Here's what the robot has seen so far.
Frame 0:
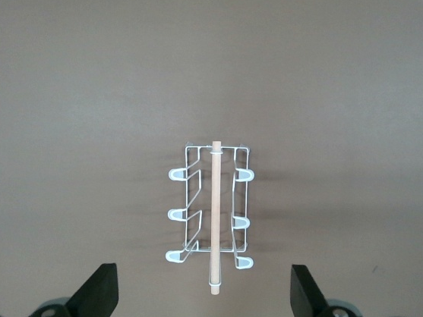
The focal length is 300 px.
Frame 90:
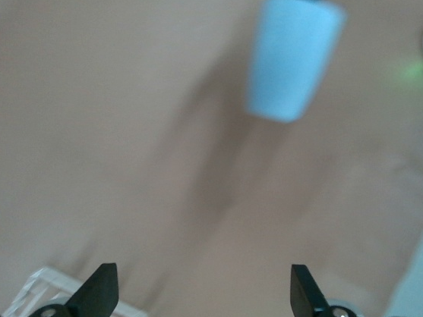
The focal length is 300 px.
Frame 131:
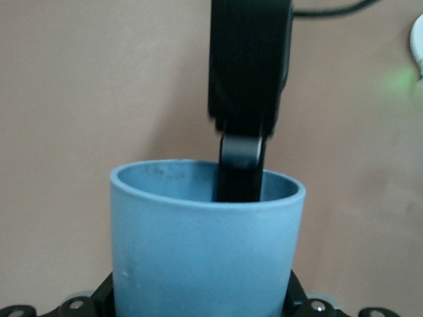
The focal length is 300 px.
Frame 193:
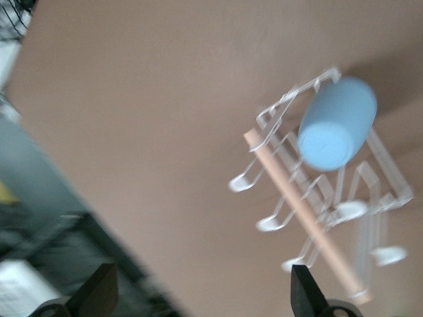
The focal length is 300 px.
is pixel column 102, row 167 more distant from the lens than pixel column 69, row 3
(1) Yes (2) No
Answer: (1) Yes
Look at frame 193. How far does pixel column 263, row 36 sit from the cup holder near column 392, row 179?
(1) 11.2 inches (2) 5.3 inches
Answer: (1) 11.2 inches
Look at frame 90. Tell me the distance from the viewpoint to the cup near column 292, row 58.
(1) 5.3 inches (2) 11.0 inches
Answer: (2) 11.0 inches
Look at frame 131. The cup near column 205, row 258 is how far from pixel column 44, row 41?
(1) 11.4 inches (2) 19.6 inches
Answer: (2) 19.6 inches
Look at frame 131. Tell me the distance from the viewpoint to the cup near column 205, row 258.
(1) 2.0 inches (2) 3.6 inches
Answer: (2) 3.6 inches
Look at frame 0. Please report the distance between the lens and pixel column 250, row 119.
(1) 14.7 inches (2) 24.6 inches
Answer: (2) 24.6 inches
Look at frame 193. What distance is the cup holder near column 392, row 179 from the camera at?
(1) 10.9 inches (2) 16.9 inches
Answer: (2) 16.9 inches
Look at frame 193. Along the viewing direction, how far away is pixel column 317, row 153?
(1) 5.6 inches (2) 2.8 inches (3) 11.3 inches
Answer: (3) 11.3 inches
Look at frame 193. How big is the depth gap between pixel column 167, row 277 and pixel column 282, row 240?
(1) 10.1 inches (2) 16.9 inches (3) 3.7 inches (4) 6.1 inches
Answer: (1) 10.1 inches
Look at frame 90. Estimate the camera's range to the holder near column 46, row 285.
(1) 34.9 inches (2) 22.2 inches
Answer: (2) 22.2 inches
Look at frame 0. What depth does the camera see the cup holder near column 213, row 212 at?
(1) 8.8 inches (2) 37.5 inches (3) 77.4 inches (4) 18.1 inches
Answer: (4) 18.1 inches
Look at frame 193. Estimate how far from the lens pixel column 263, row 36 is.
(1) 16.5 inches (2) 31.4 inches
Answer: (1) 16.5 inches
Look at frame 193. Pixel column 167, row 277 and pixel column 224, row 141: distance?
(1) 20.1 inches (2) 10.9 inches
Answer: (1) 20.1 inches
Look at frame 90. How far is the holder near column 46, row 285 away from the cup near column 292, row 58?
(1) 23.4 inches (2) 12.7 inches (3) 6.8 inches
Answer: (1) 23.4 inches
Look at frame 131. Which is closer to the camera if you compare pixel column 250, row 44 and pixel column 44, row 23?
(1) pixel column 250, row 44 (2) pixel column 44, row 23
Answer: (1) pixel column 250, row 44
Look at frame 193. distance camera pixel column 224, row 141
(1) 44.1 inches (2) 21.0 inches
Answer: (2) 21.0 inches
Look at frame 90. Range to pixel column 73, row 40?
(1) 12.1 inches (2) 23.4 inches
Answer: (2) 23.4 inches
